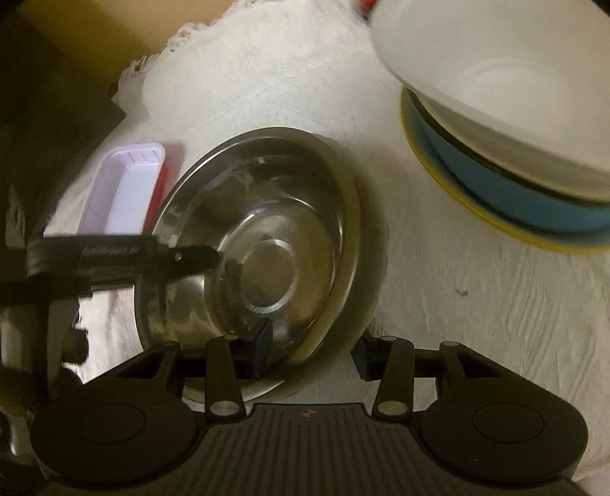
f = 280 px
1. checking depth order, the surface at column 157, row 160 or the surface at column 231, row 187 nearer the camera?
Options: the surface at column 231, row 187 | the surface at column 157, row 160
the surface at column 231, row 187
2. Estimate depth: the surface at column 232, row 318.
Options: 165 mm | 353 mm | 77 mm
165 mm
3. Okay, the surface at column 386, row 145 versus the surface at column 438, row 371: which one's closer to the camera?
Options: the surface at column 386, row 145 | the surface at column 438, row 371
the surface at column 438, row 371
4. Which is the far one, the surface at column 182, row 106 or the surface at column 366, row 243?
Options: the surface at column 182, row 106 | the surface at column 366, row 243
the surface at column 182, row 106
